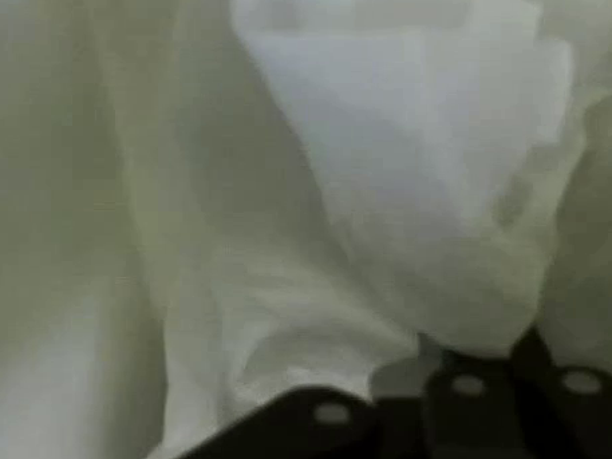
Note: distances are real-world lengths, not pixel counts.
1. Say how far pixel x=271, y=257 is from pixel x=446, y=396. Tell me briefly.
The distance of pixel x=271, y=257 from pixel x=446, y=396 is about 50 millimetres.
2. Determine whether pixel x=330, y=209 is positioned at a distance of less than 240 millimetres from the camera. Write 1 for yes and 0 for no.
1
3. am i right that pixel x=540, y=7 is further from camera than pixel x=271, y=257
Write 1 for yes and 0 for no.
0
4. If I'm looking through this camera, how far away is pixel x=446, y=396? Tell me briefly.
The depth of pixel x=446, y=396 is 126 millimetres.
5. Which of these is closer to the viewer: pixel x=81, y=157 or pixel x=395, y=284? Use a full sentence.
Between pixel x=81, y=157 and pixel x=395, y=284, the one that comes first in depth is pixel x=395, y=284.
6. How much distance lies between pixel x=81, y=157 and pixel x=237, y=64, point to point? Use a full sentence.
Taking depth into account, pixel x=81, y=157 and pixel x=237, y=64 are 39 millimetres apart.
